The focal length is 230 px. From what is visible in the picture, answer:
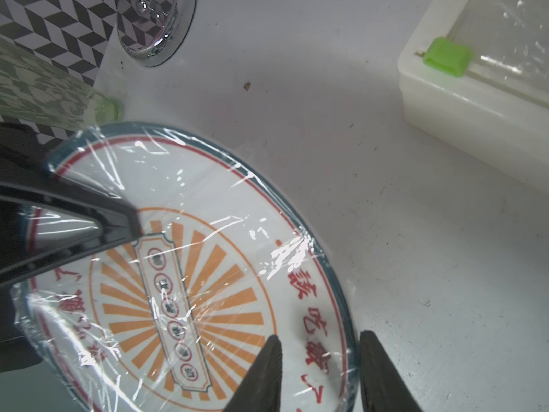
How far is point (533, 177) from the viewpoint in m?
0.14

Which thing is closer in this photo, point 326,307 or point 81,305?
point 326,307

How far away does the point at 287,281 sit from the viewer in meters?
0.10

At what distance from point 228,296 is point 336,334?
57 mm

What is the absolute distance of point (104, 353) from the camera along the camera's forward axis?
0.16m

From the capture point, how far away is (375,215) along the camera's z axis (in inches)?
8.09

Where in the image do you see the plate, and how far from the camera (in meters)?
(208, 232), 0.117 meters

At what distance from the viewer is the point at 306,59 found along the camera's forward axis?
0.827 ft

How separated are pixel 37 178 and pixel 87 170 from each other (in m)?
0.02

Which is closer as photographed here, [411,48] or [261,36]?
[411,48]

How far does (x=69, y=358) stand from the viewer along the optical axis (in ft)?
0.53

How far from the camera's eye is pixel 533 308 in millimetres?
151

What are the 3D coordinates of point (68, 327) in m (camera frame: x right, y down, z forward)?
(-0.132, 0.073, 0.161)

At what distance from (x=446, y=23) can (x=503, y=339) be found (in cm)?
20.9

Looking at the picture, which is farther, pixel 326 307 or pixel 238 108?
pixel 238 108

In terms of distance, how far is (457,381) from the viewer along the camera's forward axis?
0.17 metres

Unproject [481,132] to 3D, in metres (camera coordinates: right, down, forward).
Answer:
(0.131, -0.043, 0.135)

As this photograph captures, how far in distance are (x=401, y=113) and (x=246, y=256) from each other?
0.19 metres
